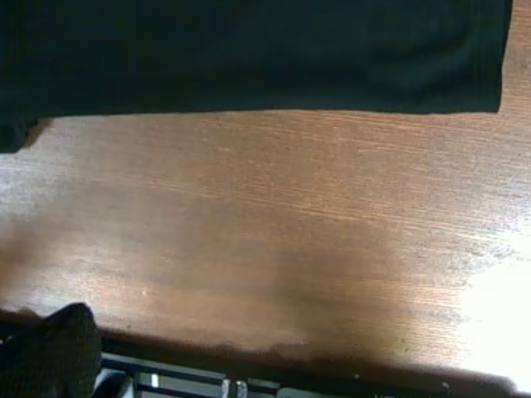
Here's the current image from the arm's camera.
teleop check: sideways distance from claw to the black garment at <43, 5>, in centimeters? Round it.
20 centimeters left
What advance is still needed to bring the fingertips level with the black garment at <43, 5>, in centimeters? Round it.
About 30 centimeters
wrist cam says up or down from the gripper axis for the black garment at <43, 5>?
Up
